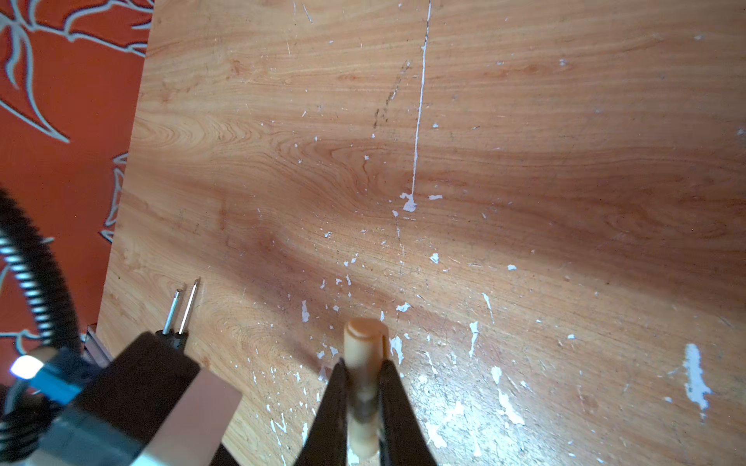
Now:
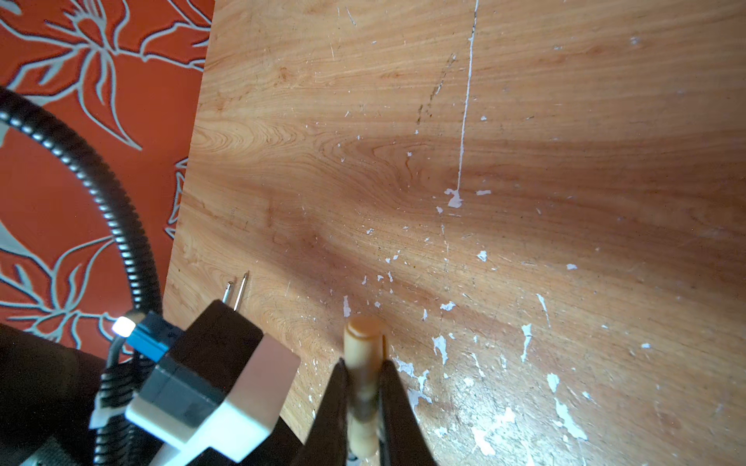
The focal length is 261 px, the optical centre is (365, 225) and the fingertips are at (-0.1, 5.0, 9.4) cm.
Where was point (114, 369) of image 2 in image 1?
[14, 416]
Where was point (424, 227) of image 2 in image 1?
[381, 231]
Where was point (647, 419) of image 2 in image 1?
[572, 402]
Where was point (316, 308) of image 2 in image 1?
[273, 314]
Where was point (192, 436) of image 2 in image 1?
out of view
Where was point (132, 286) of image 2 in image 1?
[38, 320]
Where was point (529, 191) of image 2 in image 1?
[476, 196]
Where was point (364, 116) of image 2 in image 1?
[322, 117]
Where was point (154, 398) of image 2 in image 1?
[58, 452]
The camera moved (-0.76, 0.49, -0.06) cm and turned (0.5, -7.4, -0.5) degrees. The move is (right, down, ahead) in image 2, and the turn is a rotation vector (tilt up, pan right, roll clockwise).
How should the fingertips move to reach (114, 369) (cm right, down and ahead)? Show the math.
Same point in image 1: (14, 416)
Lens distortion: small
Without the rotation = (14, 416) rotated by (-0.5, 7.4, 0.5) degrees = (92, 389)
Disparity in x = 92 - 114 = -22 px
Pixels from centre = 92 - 365 = -273 px
Depth = (focal length · move right - pixels from centre · move ahead) / disparity = (261 · (-0.76) - (-273) · (-0.06)) / (-22) = (-198.36 - 16.38) / (-22) = -214.74 / (-22) = 9.8 cm
Right of the camera ≈ -9.5 cm
Down from the camera ≈ 5.0 cm
From the fingertips = (right, down, depth) - fingertips = (-9.5, 5.0, 9.8) - (-0.1, 5.0, 9.4) = (-9.4, 0.0, 0.4) cm
Between the fingers? no
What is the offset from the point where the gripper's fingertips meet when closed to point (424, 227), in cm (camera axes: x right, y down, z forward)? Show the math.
Same point in image 1: (381, 231)
Lens distortion: small
Without the rotation = (381, 231) rotated by (-0.5, 7.4, 0.5) degrees = (415, 234)
Disparity in x = 415 - 424 = -9 px, too small to triangulate
Estimated depth ≈ 21.8 cm
Right of the camera = (x - centre x) · depth / focal length = (424 - 365) · 21.8 / 261 = 4.9 cm
Down from the camera = (y - centre y) · depth / focal length = (227 - 225) · 21.8 / 261 = 0.2 cm
From the fingertips = (right, down, depth) - fingertips = (4.9, 0.2, 21.8) - (-0.1, 5.0, 9.4) = (5.0, -4.8, 12.4) cm
Between the fingers? no
